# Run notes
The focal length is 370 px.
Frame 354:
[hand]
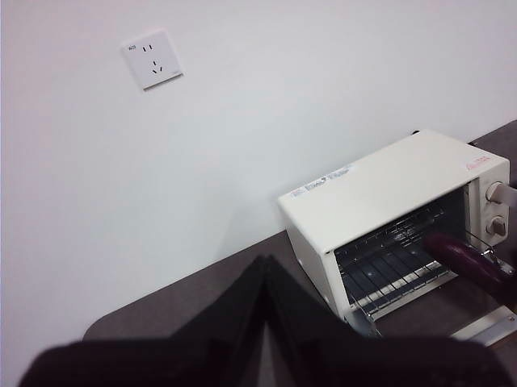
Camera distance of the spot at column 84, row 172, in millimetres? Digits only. 772
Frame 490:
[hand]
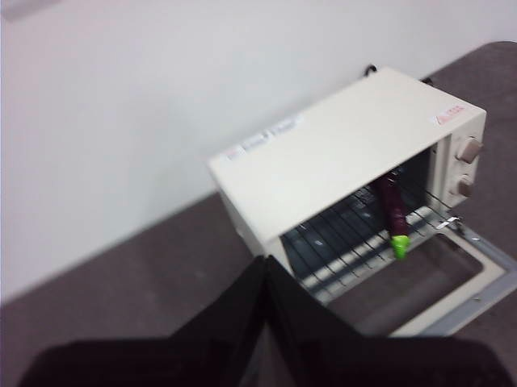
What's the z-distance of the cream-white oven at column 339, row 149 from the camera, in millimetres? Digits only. 528
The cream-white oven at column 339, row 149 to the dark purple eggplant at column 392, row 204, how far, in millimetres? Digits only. 118
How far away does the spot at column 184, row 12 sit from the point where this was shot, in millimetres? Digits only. 611
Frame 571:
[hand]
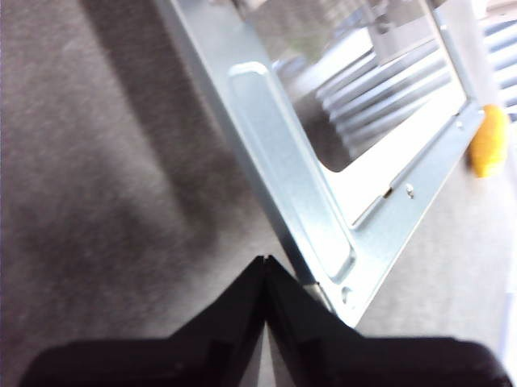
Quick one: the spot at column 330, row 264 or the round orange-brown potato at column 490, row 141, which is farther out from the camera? round orange-brown potato at column 490, row 141
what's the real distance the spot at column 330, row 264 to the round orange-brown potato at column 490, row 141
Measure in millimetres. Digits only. 425
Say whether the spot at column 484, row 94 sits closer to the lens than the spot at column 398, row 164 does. no
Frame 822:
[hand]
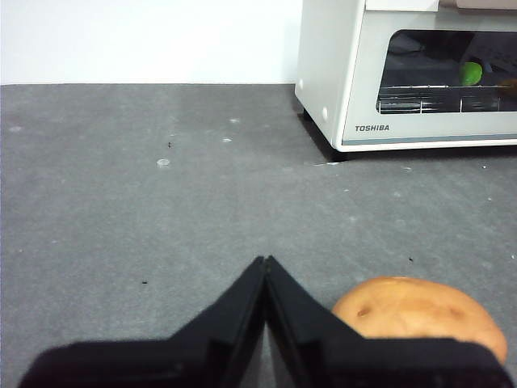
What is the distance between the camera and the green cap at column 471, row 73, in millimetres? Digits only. 400
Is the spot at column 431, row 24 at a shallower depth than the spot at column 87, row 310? no
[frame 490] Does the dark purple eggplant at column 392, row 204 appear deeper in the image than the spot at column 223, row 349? yes
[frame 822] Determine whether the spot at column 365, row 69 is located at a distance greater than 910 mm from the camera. no
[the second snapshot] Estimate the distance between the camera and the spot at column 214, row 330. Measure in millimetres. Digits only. 81
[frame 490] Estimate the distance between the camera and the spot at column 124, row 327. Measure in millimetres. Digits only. 643
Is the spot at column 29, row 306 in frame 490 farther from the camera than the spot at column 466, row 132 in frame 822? yes
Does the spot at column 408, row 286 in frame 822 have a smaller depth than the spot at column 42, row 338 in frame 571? no
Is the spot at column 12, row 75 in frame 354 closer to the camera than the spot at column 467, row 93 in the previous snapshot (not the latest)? no
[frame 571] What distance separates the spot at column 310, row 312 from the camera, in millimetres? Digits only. 89
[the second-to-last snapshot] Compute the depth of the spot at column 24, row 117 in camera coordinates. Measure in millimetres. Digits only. 109
